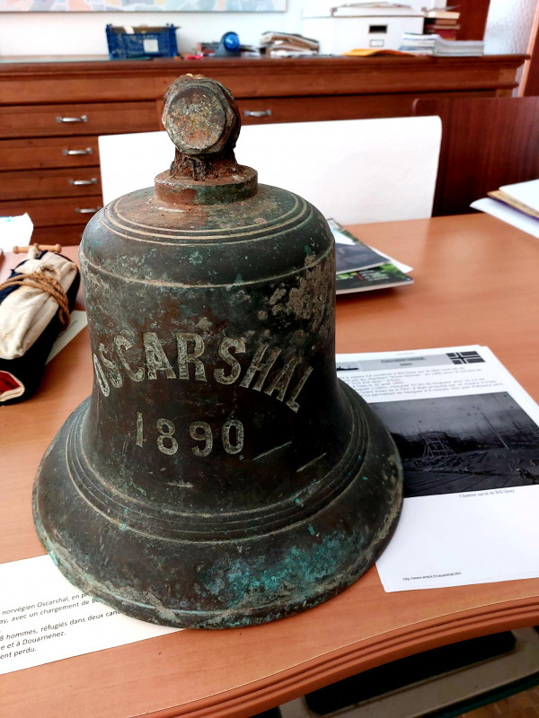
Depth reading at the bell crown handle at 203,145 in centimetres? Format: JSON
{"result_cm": 47.0}
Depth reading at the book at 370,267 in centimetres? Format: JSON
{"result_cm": 91.7}
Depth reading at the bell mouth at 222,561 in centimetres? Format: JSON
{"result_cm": 49.9}
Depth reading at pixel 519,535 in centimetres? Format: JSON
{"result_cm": 56.6}
